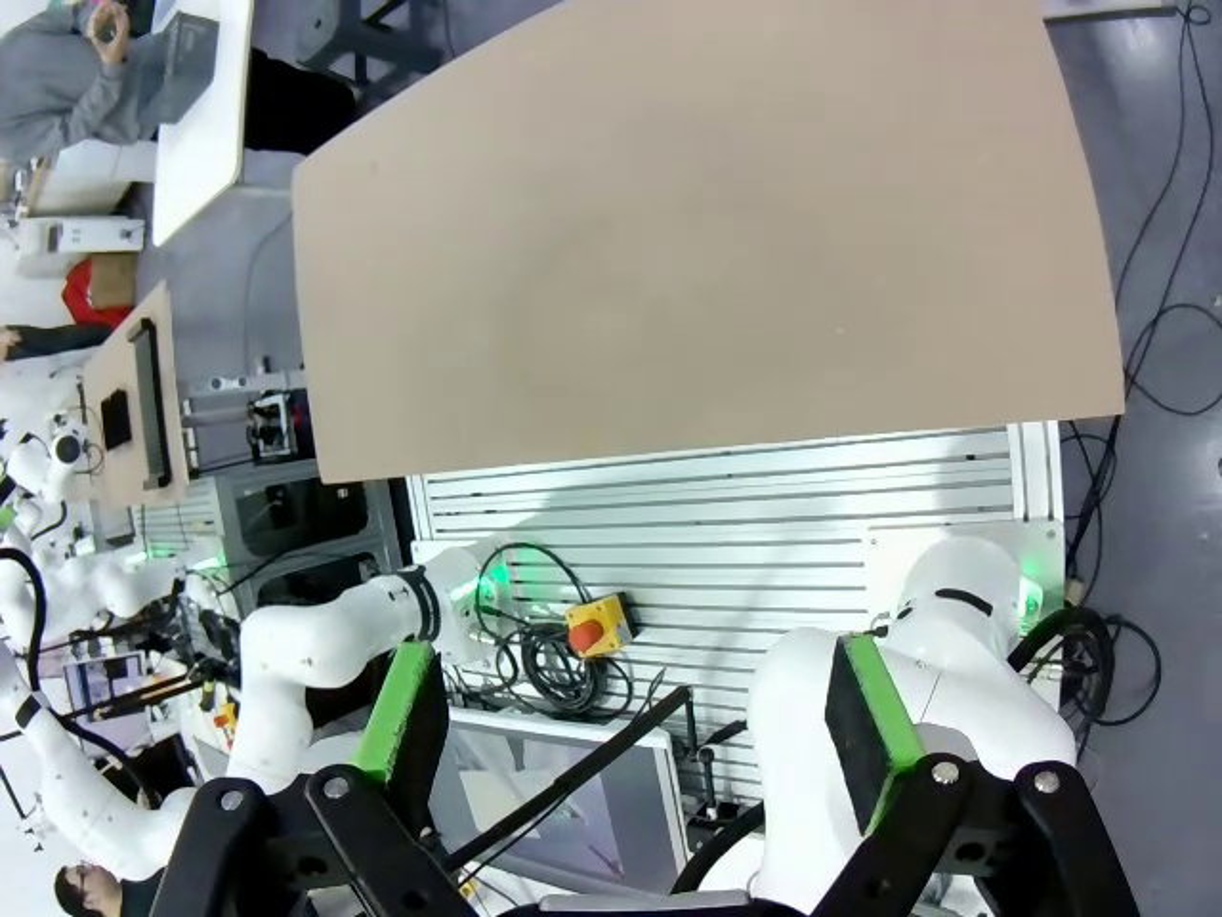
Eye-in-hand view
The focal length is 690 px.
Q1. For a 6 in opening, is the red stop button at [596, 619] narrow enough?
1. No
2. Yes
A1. 2

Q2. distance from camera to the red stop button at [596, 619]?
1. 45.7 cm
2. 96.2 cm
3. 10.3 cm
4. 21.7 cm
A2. 2

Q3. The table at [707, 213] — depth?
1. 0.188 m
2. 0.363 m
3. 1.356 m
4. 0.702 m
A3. 4

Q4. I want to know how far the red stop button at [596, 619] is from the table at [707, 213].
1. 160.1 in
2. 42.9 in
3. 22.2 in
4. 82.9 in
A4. 3

